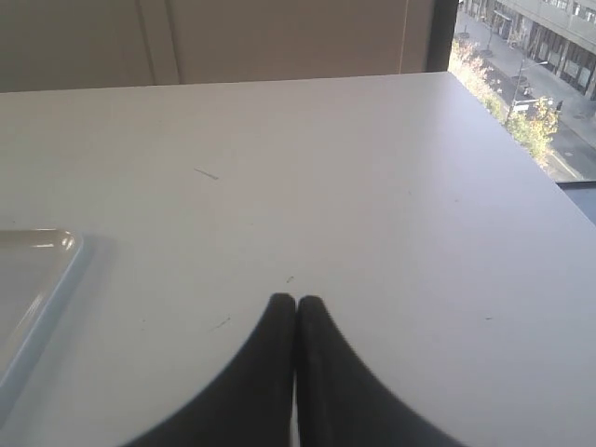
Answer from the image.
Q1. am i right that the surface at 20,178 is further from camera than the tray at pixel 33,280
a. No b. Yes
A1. b

